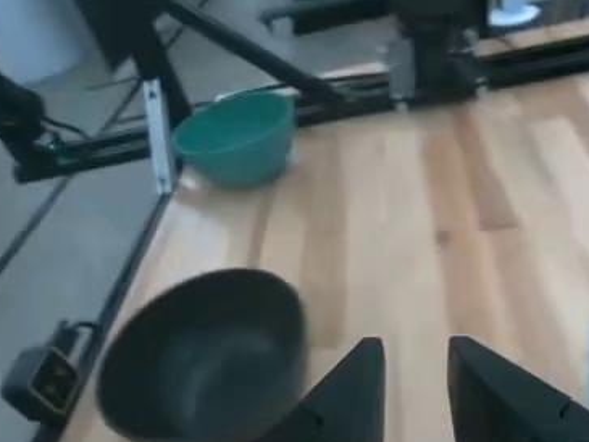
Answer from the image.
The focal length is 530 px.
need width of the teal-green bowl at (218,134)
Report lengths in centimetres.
14.4 centimetres

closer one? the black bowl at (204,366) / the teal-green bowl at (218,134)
the black bowl

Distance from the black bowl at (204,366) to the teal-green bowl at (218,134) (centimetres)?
36.6 centimetres

